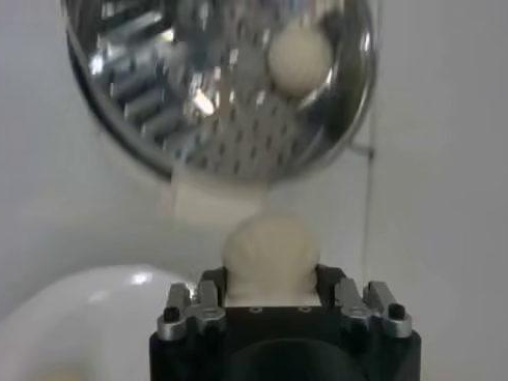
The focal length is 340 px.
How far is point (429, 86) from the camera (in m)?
0.558
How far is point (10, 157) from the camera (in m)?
0.407
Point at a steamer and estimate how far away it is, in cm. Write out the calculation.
Position in the image: (224, 84)
Edge pixels: (84, 92), (372, 92)
Size in the image = 372 - 84 = 288 px
Real size ≈ 28.1 cm
Depth = focal length * real size / size in the image = 340 * 28.1 / 288 = 33.2 cm
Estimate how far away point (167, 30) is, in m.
0.343
